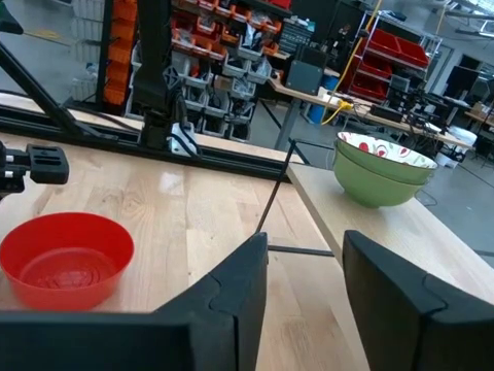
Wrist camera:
- up-down alignment to the red mini bowl at <66, 253>, tool frame: down by 14.9 cm
- jaw tips to the patterned bowl at <416, 168> forward along the gripper's pointing direction: 22.0 cm
- required lateral move for the patterned bowl at <416, 168>: right
- gripper advance to level with the red mini bowl at <66, 253>: 23.2 cm
- the red mini bowl at <66, 253> offset left or right of the jaws: left by 24.7 cm
